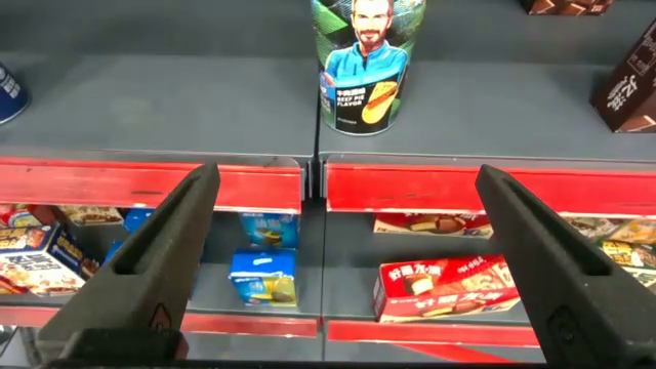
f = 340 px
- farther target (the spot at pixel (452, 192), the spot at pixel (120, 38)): spot at pixel (120, 38)
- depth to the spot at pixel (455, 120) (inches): 11.7
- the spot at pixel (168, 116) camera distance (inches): 11.8
